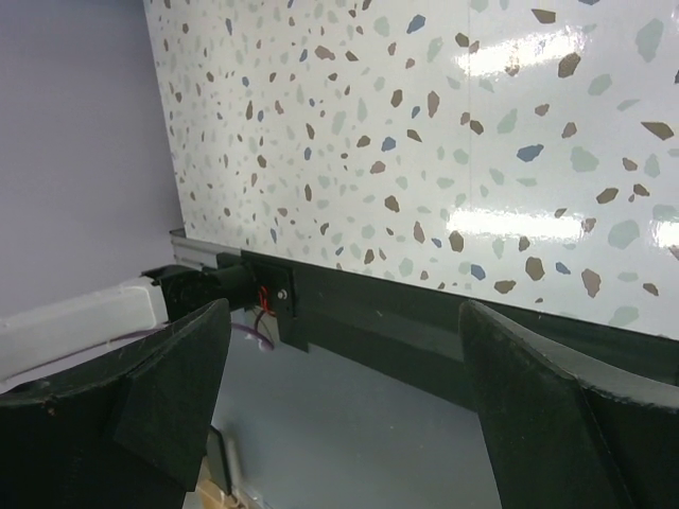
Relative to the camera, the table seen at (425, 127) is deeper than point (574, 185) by 7.3 cm.
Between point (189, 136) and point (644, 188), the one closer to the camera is point (644, 188).
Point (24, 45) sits 60.9 cm from the camera.
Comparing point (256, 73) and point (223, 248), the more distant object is point (223, 248).
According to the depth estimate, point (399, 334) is 44.0 cm from the camera.
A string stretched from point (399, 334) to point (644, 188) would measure 25.5 cm.
